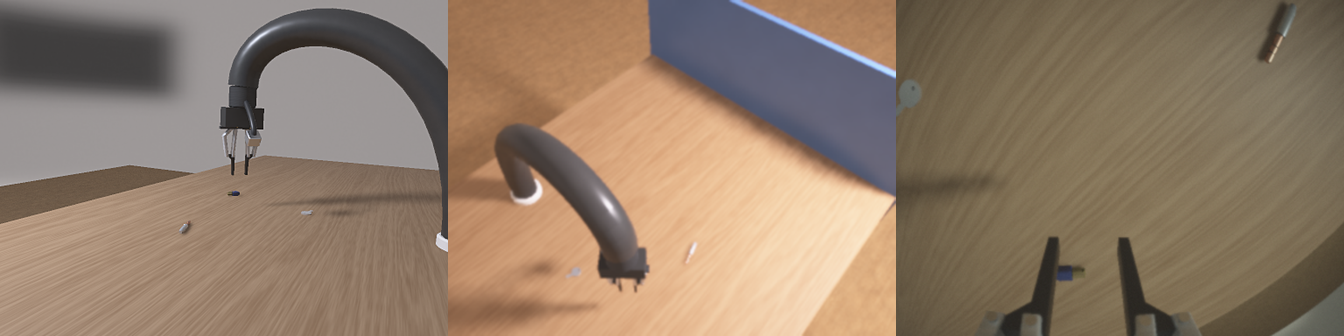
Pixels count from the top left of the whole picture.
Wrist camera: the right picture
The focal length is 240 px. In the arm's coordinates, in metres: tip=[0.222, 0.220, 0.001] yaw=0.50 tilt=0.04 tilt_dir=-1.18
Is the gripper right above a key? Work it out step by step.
Key: pixel (909, 95)
Where the gripper would land: (1089, 168)
Offset right in the picture ≈ -0.156 m
Offset up in the picture ≈ 0.077 m
Picture right, in the arm's axes = (cos(yaw), sin(yaw)) = (cos(0.50), sin(0.50)) = (0.878, 0.479)
Picture up, in the arm's axes = (-sin(yaw), cos(yaw)) = (-0.479, 0.878)
Move = offset right * picture right + offset up * picture up = -0.156 * (0.878, 0.479) + 0.077 * (-0.479, 0.878) = (-0.174, -0.007) m
New position = tip + move = (0.222, 0.220) + (-0.174, -0.007) = (0.048, 0.213) m
Distance to move = sqrt((-0.174)^2 + (-0.007)^2) = 0.174 m
Lined up (within 0.02 m)? 0.174 >= 0.02, so no
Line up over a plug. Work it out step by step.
Plug: pixel (1070, 273)
Where the gripper would land: (1089, 168)
Offset right in the picture ≈ -0.021 m
Offset up in the picture ≈ -0.120 m
Picture right, in the arm's axes = (cos(yaw), sin(yaw)) = (cos(0.50), sin(0.50)) = (0.878, 0.479)
Picture up, in the arm's axes = (-sin(yaw), cos(yaw)) = (-0.479, 0.878)
Move = offset right * picture right + offset up * picture up = -0.021 * (0.878, 0.479) + (-0.120) * (-0.479, 0.878) = (0.039, -0.115) m
New position = tip + move = (0.222, 0.220) + (0.039, -0.115) = (0.261, 0.105) m
Distance to move = sqrt(0.039^2 + (-0.115)^2) = 0.121 m
Already lined up (within 0.02 m)? 0.121 >= 0.02, so no
